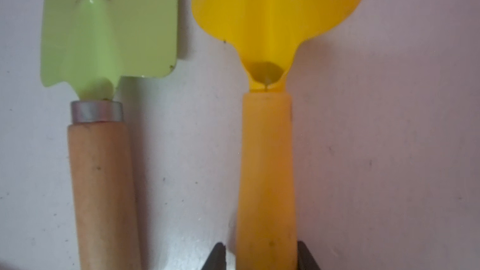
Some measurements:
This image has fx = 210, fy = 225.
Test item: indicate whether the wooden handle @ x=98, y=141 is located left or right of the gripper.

Left.

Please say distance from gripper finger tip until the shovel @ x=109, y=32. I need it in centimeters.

It's 11.3 centimeters.

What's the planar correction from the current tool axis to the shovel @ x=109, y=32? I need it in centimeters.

You'd move 6.6 centimeters to the left and 8.4 centimeters up.

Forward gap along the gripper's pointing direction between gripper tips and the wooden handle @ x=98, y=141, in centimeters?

Approximately 1.5 centimeters.

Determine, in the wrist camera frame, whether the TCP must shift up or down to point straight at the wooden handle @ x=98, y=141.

Up, as the camera sees it.

